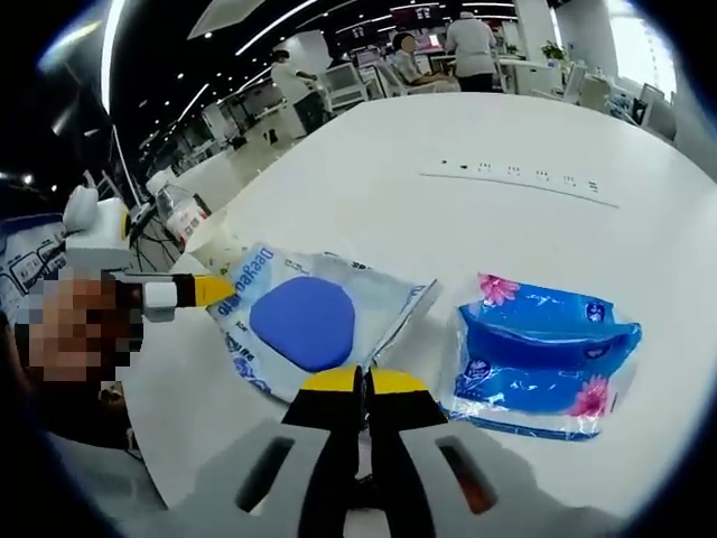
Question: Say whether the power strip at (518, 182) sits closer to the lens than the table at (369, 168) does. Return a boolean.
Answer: True

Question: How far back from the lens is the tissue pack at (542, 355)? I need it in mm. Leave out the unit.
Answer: 100

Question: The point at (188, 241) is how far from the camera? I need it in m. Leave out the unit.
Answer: 0.232

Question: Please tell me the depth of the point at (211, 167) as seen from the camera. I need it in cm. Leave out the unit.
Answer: 147.4

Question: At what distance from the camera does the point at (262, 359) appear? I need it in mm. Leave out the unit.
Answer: 160

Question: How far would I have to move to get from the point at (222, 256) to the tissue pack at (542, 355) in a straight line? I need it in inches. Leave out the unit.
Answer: 11.6

